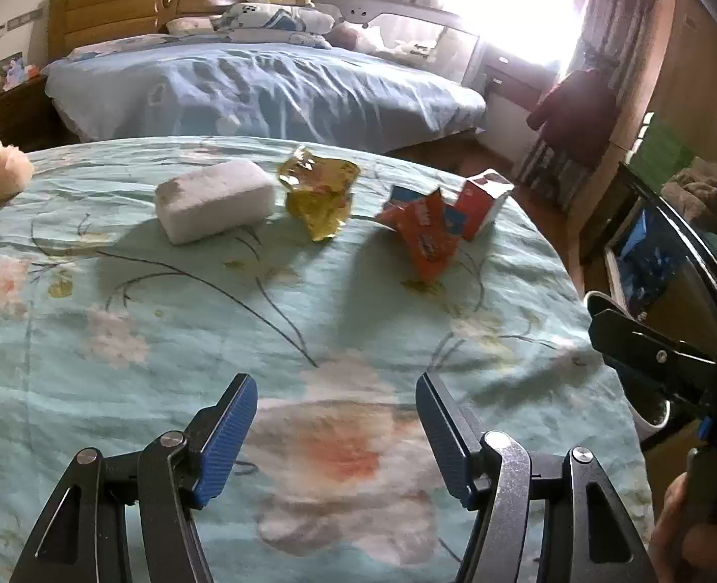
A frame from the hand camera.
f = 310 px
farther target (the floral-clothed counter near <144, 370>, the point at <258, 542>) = the floral-clothed counter near <144, 370>
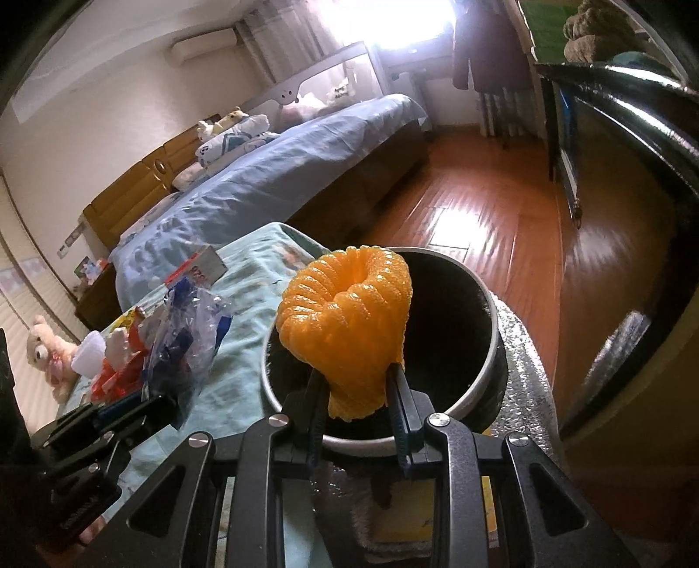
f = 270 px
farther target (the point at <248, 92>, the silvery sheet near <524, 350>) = the point at <248, 92>
